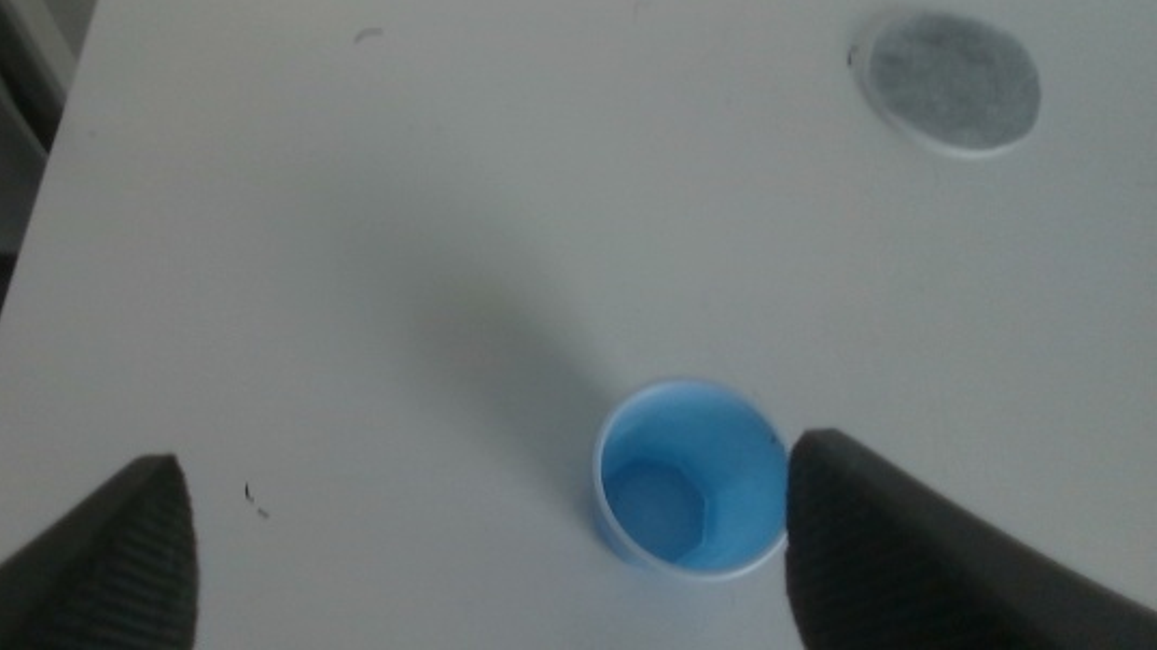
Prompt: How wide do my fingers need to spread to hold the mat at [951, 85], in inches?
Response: 3.6 inches

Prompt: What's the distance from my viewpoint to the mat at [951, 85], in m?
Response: 0.502 metres

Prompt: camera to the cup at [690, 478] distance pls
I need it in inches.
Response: 16.0 inches

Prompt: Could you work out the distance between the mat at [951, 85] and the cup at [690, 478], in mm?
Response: 257 millimetres

